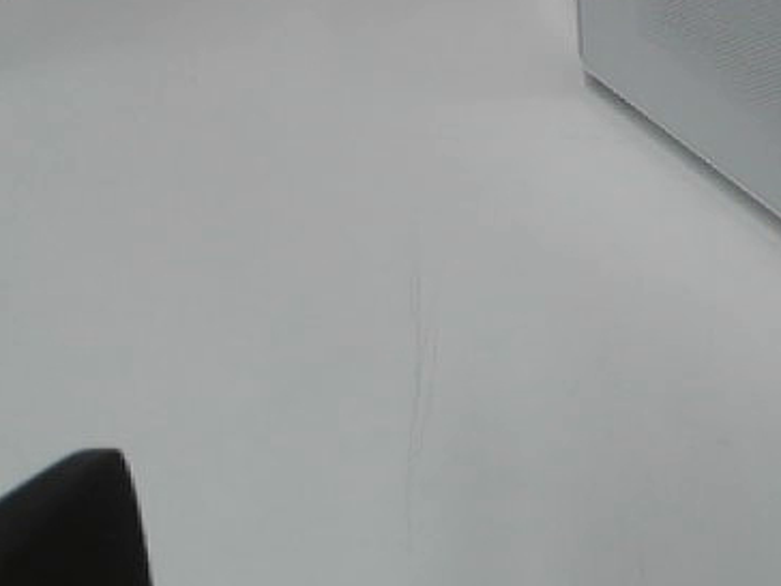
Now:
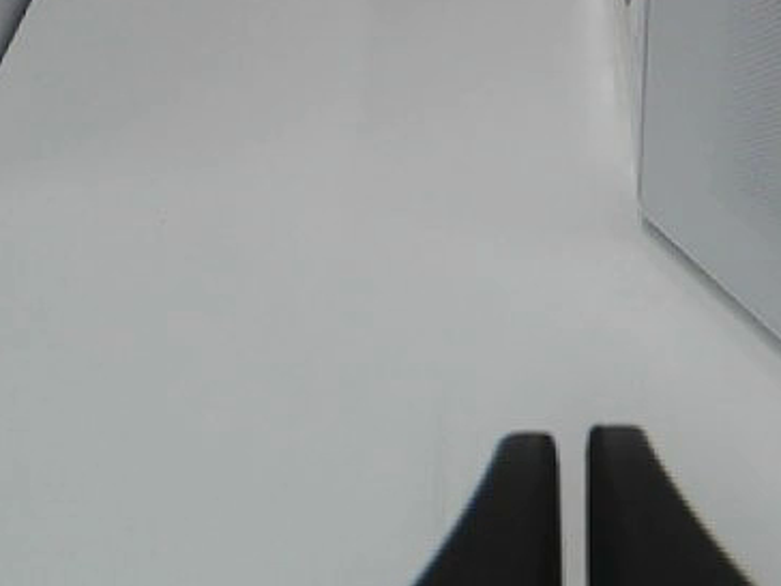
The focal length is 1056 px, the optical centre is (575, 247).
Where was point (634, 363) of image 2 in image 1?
[578, 189]
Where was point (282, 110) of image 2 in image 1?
[260, 4]
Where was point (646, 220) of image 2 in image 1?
[588, 74]
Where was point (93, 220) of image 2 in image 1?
[96, 99]
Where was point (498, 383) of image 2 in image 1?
[461, 209]
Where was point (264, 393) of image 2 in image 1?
[258, 227]
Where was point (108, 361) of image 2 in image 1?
[118, 209]
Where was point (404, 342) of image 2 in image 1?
[378, 182]
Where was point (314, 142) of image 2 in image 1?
[290, 29]
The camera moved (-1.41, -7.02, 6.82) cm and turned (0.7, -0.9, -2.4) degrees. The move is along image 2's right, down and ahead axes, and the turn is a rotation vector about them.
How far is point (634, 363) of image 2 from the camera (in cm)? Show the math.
Match in image 1: (578, 189)
Lens distortion: small
Corrected for the turn = (578, 189) rotated by (-0.7, 0.9, 2.4) degrees = (597, 202)
Parallax in y = 202 − 363 = -161 px
Pixels from centre = 202 − 247 = -45 px
Depth = (focal length × move down − pixels from centre × move ahead) / parallax = (1056 × (-7.02) − (-45) × 6.82) / (-161) = (-7413.12 − (-306.9)) / (-161) = -7106.22 / (-161) = 44.1 cm
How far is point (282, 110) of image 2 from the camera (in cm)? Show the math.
Match in image 1: (260, 4)
Lens distortion: small
Corrected for the turn = (260, 4) rotated by (-0.7, 0.9, 2.4) degrees = (289, 6)
Parallax in y = 6 − 110 = -104 px
Pixels from centre = 6 − 247 = -241 px
Depth = (focal length × move down − pixels from centre × move ahead) / parallax = (1056 × (-7.02) − (-241) × 6.82) / (-104) = (-7413.12 − (-1643.62)) / (-104) = -5769.5 / (-104) = 55.5 cm
